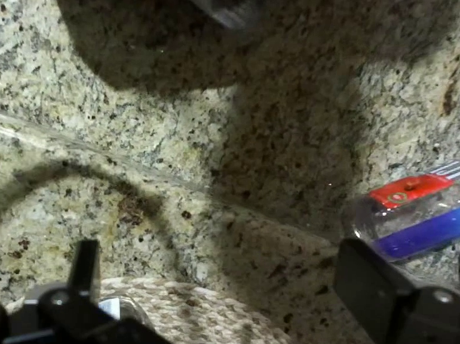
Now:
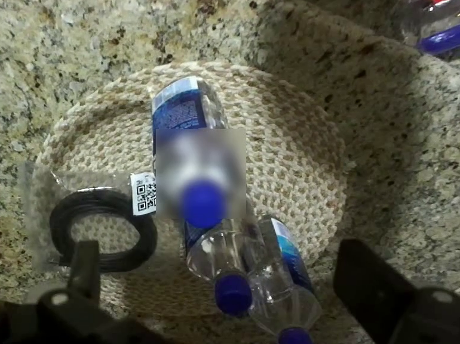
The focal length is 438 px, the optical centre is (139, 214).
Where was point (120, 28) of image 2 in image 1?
[23, 240]
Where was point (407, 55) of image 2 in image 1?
hidden
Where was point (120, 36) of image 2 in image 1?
[23, 248]
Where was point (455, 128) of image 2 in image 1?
out of view
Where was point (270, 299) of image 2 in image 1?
out of view
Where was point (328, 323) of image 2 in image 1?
out of view
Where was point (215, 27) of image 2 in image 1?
[142, 239]
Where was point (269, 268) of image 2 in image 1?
out of view
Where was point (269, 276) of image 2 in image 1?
out of view
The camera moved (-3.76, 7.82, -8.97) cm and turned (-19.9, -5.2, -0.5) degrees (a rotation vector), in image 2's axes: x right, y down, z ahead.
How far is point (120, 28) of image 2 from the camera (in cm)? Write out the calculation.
Match in image 1: (23, 240)
Lens distortion: small
With the camera's turn undone = (23, 240) rotated by (19.9, 5.2, 0.5) degrees = (62, 84)
Shift in x = 62 - 120 = -58 px
Pixels from centre = 62 - 139 = -77 px
Depth = (focal length * move right - pixels from centre * move ahead) / shift = (438 * (-3.76) - (-77) * (-8.97)) / (-58) = (-1646.88 - 690.69) / (-58) = -2337.57 / (-58) = 40.3 cm
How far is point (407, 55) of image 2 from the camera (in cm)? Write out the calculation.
Match in image 1: hidden, so can't triangulate
Estimated depth: about 41.4 cm
